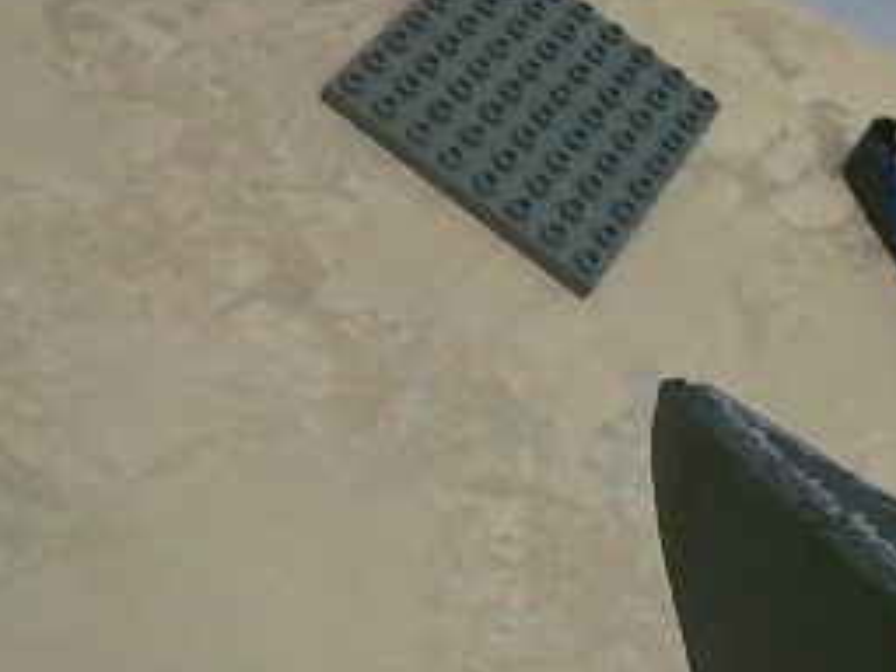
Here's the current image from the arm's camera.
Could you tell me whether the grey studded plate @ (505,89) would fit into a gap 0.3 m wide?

yep

